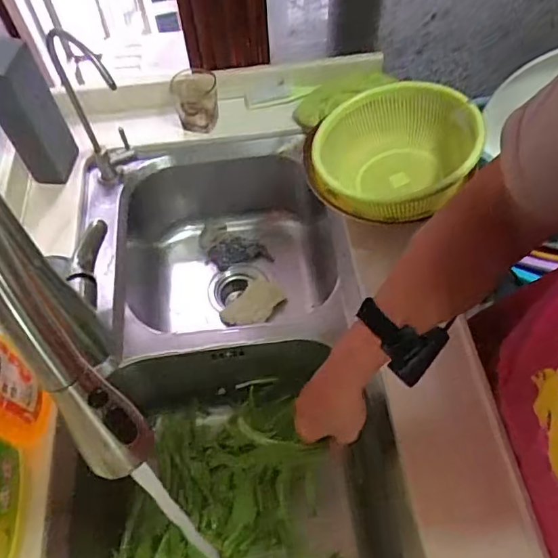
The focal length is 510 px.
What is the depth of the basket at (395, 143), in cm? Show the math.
Opposite edges: (310, 150), (483, 149)
Physical span ~ 23.1 cm
Span in pixels = sqrt((483 - 310)**2 + (150 - 149)**2) = 173 px
Distance from the camera = focal length * physical span / span in pixels = 510 * 23.1 / 173 = 68.1 cm
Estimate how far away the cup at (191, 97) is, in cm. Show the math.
Opposite edges: (194, 68), (195, 132)
Physical span ~ 10.2 cm
Span in pixels = sqrt((195 - 194)**2 + (132 - 68)**2) = 64 px
Distance from the camera = focal length * physical span / span in pixels = 510 * 10.2 / 64 = 81.3 cm
